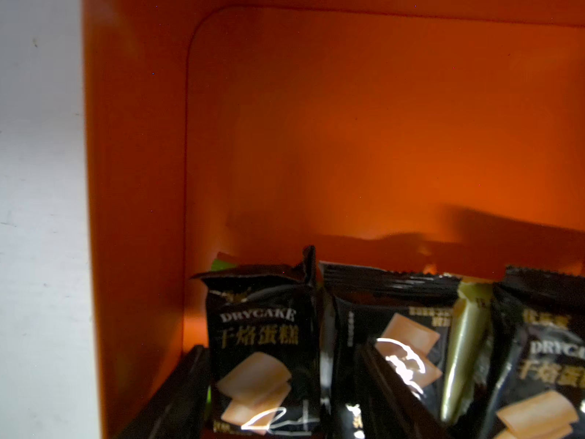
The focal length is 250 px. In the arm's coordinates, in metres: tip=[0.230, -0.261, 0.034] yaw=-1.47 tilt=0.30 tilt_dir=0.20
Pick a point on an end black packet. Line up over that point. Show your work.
End black packet: pixel (263, 342)
Where the gripper would land: (284, 354)
Error right in the image ≈ -0.007 m
Error up in the image ≈ 0.007 m
Image right, in the arm's axes = (cos(yaw), sin(yaw)) = (cos(-1.47), sin(-1.47)) = (0.101, -0.995)
Image up, in the arm's axes = (-sin(yaw), cos(yaw)) = (0.995, 0.101)
Move = error right × image right + error up × image up = -0.007 × (0.101, -0.995) + 0.007 × (0.995, 0.101) = (0.006, 0.008) m
Goal = tip + move = (0.230, -0.261) + (0.006, 0.008) = (0.236, -0.253) m
Length of the move = √(0.006² + 0.008²) = 0.010 m
Lined up before the move (within 0.02 m)? 0.010 < 0.02, so yes
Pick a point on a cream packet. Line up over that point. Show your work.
Cream packet: pixel (467, 342)
Where the gripper would land: (284, 354)
Error right in the image ≈ 0.066 m
Error up in the image ≈ 0.008 m
Image right, in the arm's axes = (cos(yaw), sin(yaw)) = (cos(-1.47), sin(-1.47)) = (0.101, -0.995)
Image up, in the arm's axes = (-sin(yaw), cos(yaw)) = (0.995, 0.101)
Move = error right × image right + error up × image up = 0.066 × (0.101, -0.995) + 0.008 × (0.995, 0.101) = (0.015, -0.065) m
Goal = tip + move = (0.230, -0.261) + (0.015, -0.065) = (0.245, -0.326) m
Length of the move = √(0.015² + (-0.065)²) = 0.067 m
Lined up before the move (within 0.02 m)? 0.067 ≥ 0.02, so no
